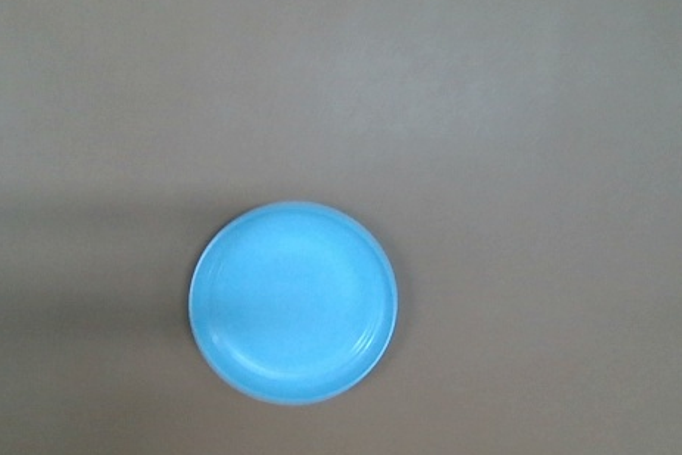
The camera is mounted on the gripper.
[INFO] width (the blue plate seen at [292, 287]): 19.8 centimetres
